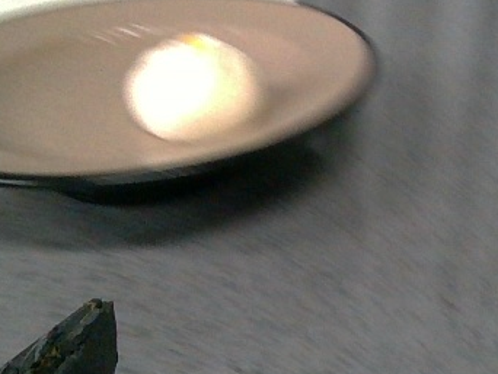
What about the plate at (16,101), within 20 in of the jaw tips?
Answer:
Yes
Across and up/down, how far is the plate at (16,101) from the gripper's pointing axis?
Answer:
5.7 in left / 1.4 in down
